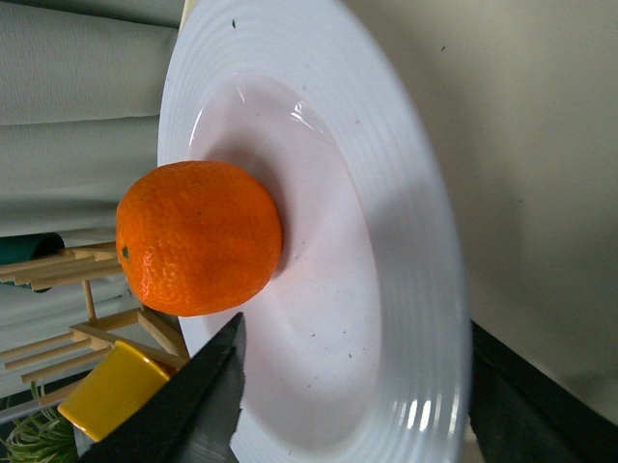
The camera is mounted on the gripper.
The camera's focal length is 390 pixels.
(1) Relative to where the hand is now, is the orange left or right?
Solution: left
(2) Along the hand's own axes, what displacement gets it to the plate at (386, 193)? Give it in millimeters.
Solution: 11 to the right, 32 up and 10 forward
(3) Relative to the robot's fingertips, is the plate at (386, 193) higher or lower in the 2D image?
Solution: higher
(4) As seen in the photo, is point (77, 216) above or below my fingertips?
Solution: above
